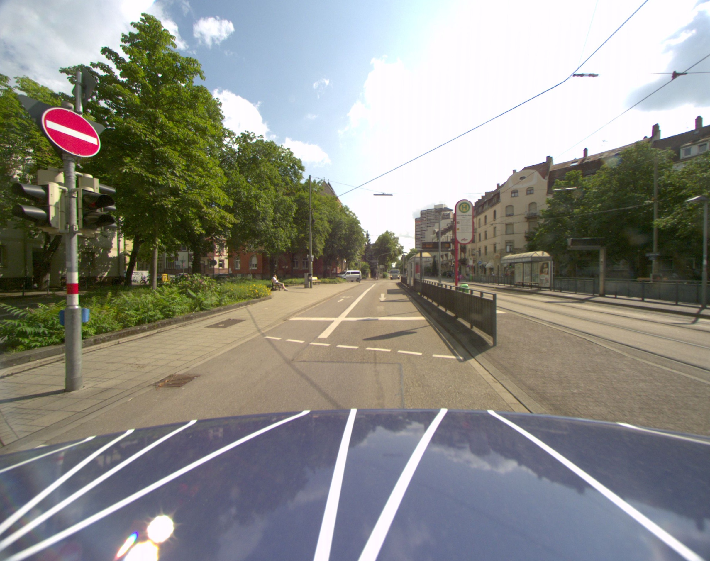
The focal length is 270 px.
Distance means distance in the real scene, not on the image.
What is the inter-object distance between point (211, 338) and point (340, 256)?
97.4 feet

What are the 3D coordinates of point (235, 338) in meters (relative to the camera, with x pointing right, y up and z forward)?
(-3.23, -1.55, 7.19)

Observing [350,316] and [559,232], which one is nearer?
[350,316]

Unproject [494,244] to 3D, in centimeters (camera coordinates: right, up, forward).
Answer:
(2864, 733, 5472)

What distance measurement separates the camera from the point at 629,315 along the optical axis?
32.4 ft

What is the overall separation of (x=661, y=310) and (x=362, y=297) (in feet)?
43.0

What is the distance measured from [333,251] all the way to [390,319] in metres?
26.9

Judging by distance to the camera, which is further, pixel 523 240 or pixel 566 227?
pixel 523 240

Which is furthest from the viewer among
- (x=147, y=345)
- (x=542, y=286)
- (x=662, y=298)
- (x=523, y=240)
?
(x=523, y=240)

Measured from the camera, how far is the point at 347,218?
39556 millimetres

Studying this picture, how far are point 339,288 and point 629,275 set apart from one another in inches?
1348

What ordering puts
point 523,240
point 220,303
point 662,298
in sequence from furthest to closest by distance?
point 523,240, point 662,298, point 220,303

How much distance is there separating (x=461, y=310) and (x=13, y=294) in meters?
27.9

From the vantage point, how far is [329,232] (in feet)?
119

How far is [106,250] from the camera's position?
91.0ft

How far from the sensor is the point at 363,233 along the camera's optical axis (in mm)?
36722

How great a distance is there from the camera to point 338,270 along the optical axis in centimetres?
5524

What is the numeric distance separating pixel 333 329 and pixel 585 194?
36720 mm

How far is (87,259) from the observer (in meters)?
26.1

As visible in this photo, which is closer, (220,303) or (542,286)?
(220,303)

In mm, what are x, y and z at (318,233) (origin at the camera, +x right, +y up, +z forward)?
(-3995, 5123, 28885)

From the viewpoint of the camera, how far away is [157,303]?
768 centimetres

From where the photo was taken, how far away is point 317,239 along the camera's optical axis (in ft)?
94.4
